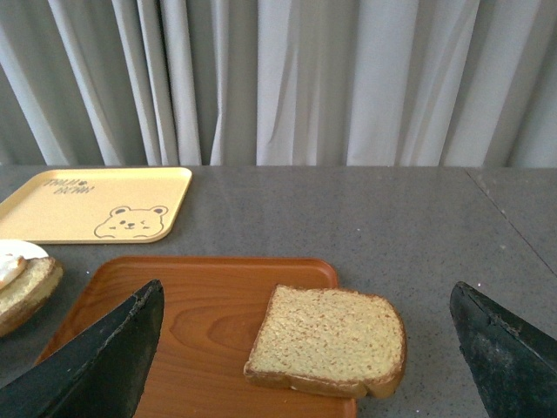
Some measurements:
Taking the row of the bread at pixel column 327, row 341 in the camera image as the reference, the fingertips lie above it.
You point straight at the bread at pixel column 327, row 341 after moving 39 millimetres right and 205 millimetres down.
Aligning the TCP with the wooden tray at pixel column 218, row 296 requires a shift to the left.
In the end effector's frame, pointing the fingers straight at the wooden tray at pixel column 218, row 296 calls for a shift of 82 millimetres left and 226 millimetres down.
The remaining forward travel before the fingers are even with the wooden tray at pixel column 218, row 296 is 234 millimetres.
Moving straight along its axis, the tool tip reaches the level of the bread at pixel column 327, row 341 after 151 millimetres.
